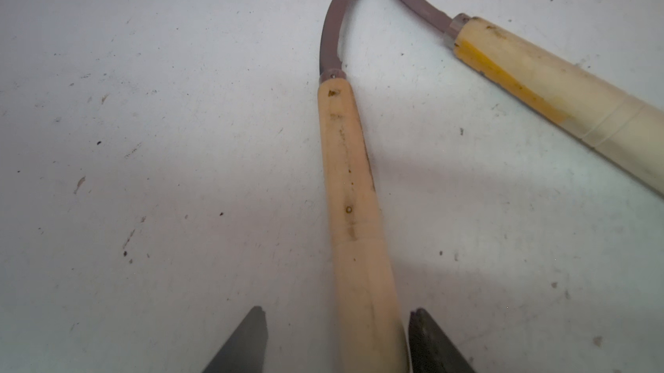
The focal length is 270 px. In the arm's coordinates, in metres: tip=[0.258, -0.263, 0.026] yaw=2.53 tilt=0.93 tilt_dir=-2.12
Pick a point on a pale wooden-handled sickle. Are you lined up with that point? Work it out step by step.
Pale wooden-handled sickle: at (628, 136)
Where the gripper would land if lowered straight down: (338, 320)
Offset right in the image ≈ 0.126 m
Offset up in the image ≈ 0.065 m
Image right, in the arm's axes = (cos(yaw), sin(yaw)) = (cos(2.53), sin(2.53)) = (-0.819, 0.574)
Image up, in the arm's axes = (-sin(yaw), cos(yaw)) = (-0.574, -0.819)
Move = offset right × image right + offset up × image up = 0.126 × (-0.819, 0.574) + 0.065 × (-0.574, -0.819) = (-0.141, 0.019) m
New position = tip + move = (0.258, -0.263) + (-0.141, 0.019) = (0.117, -0.244) m
Distance to move = √((-0.141)² + 0.019²) = 0.142 m
Lined up (within 0.02 m)? 0.142 ≥ 0.02, so no
